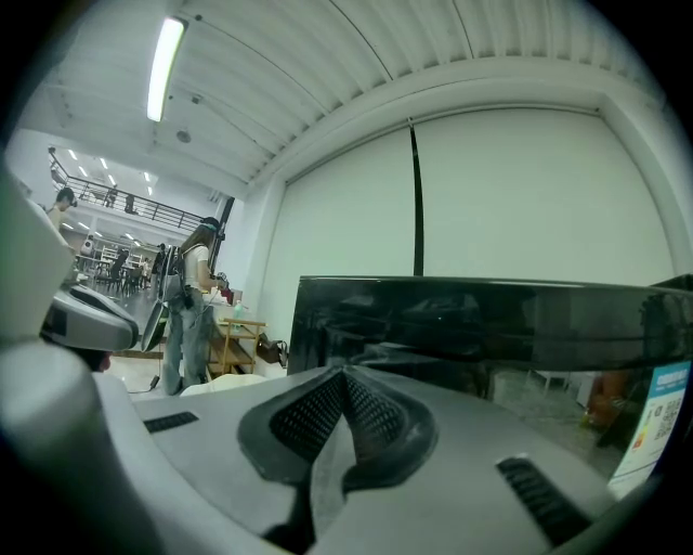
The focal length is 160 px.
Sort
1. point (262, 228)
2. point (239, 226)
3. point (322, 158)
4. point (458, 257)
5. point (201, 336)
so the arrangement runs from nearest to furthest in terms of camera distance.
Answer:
1. point (458, 257)
2. point (201, 336)
3. point (322, 158)
4. point (262, 228)
5. point (239, 226)

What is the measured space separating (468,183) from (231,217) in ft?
12.121

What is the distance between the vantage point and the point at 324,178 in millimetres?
1509

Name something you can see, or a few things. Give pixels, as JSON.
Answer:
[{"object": "small shiny black fridge", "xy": [456, 320]}]

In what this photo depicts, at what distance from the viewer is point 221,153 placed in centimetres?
158.0

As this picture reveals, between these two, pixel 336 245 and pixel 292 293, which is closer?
pixel 336 245

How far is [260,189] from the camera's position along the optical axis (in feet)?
6.694

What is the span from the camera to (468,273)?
705 mm

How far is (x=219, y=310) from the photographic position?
1.328 meters

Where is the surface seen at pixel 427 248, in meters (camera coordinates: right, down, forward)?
(0.453, -0.189, 0.855)

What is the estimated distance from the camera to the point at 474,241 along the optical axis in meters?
0.703

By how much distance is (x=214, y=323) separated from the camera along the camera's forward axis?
134.8 cm

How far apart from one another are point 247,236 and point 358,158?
1.649 metres

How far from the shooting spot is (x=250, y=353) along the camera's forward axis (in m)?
1.322

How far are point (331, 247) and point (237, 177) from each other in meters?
2.334

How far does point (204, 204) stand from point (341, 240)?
6220 mm

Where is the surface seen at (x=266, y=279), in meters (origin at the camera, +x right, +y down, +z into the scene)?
(-0.917, -0.040, 1.784)

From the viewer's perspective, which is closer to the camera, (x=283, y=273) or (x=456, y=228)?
(x=456, y=228)
